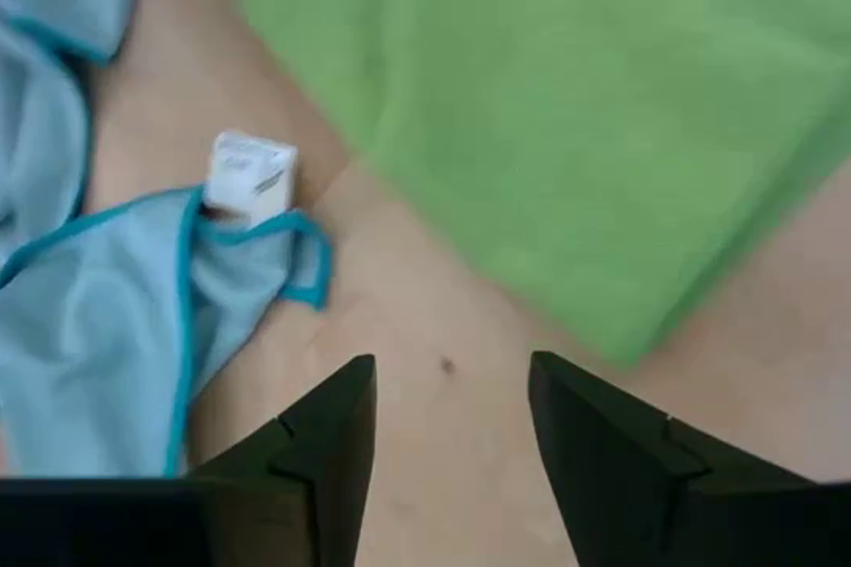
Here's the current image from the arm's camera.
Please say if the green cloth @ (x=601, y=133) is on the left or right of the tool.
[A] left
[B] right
[B]
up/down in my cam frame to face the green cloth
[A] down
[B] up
[B]
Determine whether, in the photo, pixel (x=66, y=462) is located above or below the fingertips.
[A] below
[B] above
[A]
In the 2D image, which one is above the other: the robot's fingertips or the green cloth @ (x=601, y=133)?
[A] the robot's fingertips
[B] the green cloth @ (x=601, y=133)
[B]
